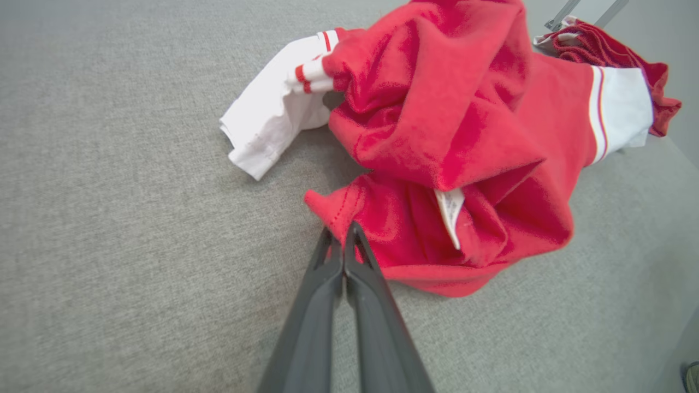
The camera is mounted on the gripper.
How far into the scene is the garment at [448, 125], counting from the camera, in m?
0.088 meters.
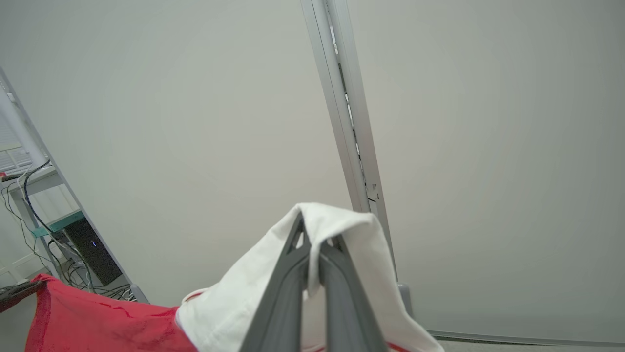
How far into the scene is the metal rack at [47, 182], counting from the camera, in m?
0.873 meters.
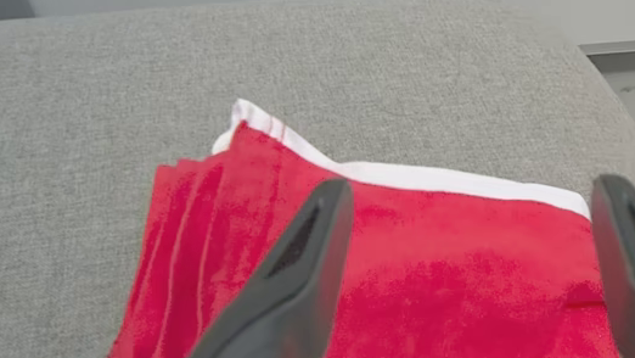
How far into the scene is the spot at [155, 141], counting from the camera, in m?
0.271 meters.
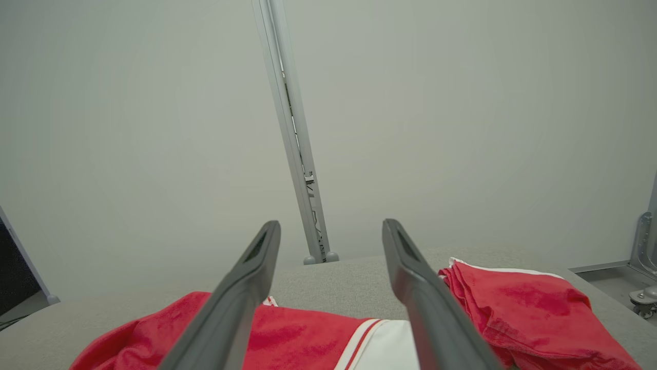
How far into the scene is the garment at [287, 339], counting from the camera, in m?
0.263 meters.
